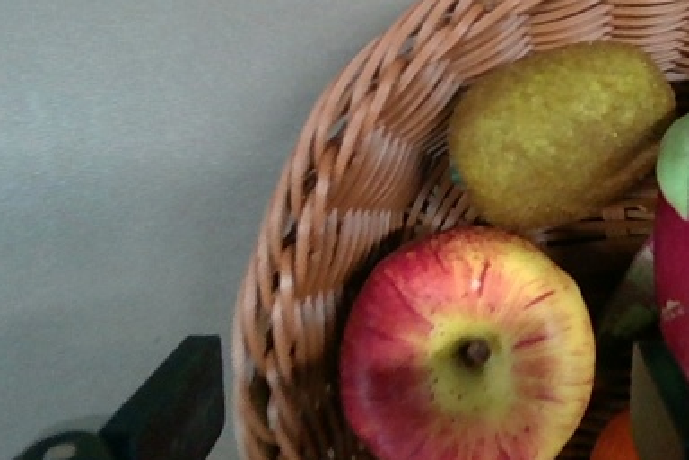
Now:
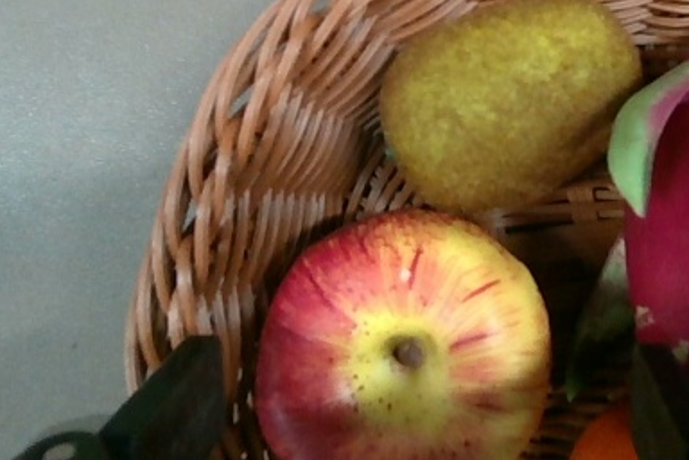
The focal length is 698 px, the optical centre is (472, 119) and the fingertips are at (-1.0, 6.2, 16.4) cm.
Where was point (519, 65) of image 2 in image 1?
[575, 106]
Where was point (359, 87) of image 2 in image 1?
[429, 118]
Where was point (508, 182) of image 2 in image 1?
[562, 205]
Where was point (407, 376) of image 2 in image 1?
[475, 370]
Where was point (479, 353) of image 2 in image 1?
[538, 352]
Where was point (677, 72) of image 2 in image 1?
out of view
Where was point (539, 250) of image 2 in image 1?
[576, 261]
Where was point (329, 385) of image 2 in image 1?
[409, 377]
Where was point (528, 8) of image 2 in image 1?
[581, 55]
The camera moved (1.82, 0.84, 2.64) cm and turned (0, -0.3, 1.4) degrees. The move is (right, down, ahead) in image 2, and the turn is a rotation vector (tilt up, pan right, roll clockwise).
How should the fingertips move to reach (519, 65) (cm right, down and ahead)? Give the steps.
In image 1: (575, 106)
Lens distortion: small
Corrected for the turn = (575, 106) rotated by (0, 0.3, -1.4) degrees = (578, 103)
Shift in x = 578 - 519 = 59 px
Pixels from centre = 578 - 472 = 106 px
Depth = (focal length * move right - pixels from centre * move ahead) / shift = (698 * 1.82 - 106 * 2.64) / 59 = (1270.36 - 279.84) / 59 = 990.52 / 59 = 16.8 cm
Right of the camera = (x - centre x) * depth / focal length = (519 - 472) * 16.8 / 698 = 1.1 cm
Down from the camera = (y - centre y) * depth / focal length = (65 - 119) * 16.8 / 698 = -1.3 cm
Offset = (right, down, depth) - fingertips = (1.1, -1.3, 16.8) - (-1.0, 6.2, 16.4) = (2.1, -7.5, 0.4) cm
Between the fingers? no
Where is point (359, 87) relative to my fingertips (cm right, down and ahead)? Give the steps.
In image 1: (429, 118)
Lens distortion: small
Corrected for the turn = (429, 118) rotated by (0, 0.3, -1.4) degrees = (433, 119)
Shift in x = 433 - 359 = 74 px
Pixels from centre = 433 - 472 = -39 px
Depth = (focal length * move right - pixels from centre * move ahead) / shift = (698 * 1.82 - (-39) * 2.64) / 74 = (1270.36 - (-102.96)) / 74 = 1373.32 / 74 = 18.6 cm
Right of the camera = (x - centre x) * depth / focal length = (359 - 472) * 18.6 / 698 = -3.0 cm
Down from the camera = (y - centre y) * depth / focal length = (87 - 119) * 18.6 / 698 = -0.9 cm
Offset = (right, down, depth) - fingertips = (-3.0, -0.9, 18.6) - (-1.0, 6.2, 16.4) = (-2.0, -7.1, 2.2) cm
Between the fingers? no
